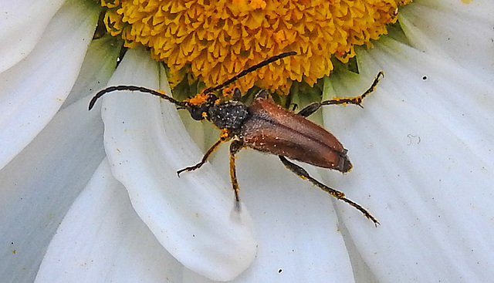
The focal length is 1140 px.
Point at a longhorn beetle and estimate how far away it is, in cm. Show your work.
Position in the image: (267, 129)
Edges: (98, 92), (346, 155)
Size in pixels = √((346 - 98)² + (155 - 92)²) = 256 px
Actual size ≈ 1.4 cm
Depth = focal length · actual size / size in pixels = 1140 · 1.4 / 256 = 6.2 cm
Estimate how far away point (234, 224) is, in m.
0.057
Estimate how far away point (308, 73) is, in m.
0.063
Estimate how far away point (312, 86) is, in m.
0.065
